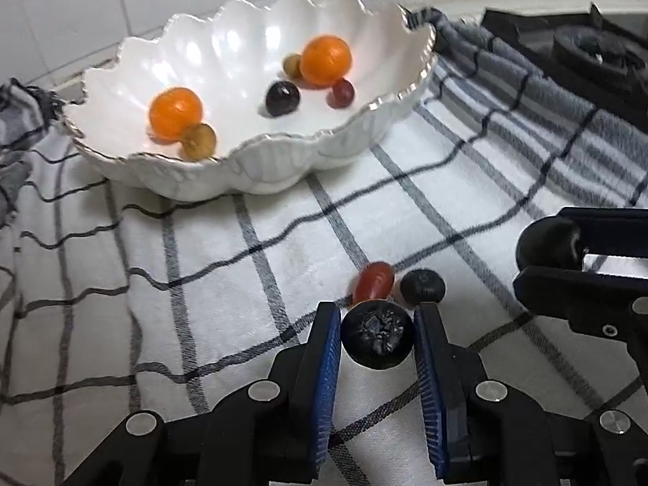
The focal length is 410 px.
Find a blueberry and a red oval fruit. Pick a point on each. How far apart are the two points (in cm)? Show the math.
Blueberry: at (420, 284), depth ≈ 19.8 cm
Red oval fruit: at (375, 281), depth ≈ 19.9 cm
Gap in the image plane ≈ 2.2 cm
Depth gap = 19.9 − 19.8 = 0.1 cm
Distance = √(gap in the image plane² + depth gap²) = √(2.2² + 0.1²) = 2.2 cm
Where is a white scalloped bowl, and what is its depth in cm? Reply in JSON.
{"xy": [231, 55], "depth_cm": 37.1}
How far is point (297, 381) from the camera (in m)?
0.084
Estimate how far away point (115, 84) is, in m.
0.286
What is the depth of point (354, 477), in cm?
14.1
